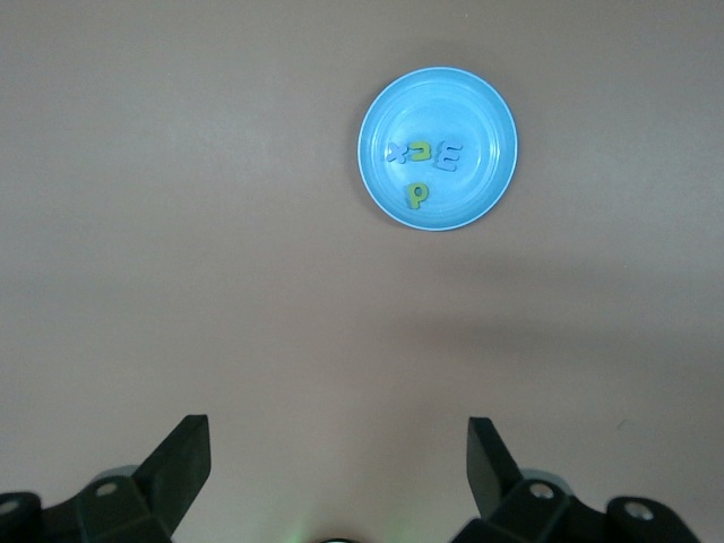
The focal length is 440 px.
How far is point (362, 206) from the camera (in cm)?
58.9
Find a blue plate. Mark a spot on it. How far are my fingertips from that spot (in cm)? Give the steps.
Where the fingertips would meet: pixel (338, 442), depth ≈ 16.4 cm
Blue plate: pixel (438, 138), depth ≈ 56.5 cm
Forward = object depth - fingertip depth = 56.5 - 16.4 = 40.1 cm
Right of the fingertips ≈ 10.4 cm
Down from the fingertips ≈ -24.0 cm
Distance = √(forward² + right² + down²) = √(40.1² + 10.4² + (-24.0)²) = 47.9 cm
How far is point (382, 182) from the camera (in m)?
0.57
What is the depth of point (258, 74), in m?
0.56
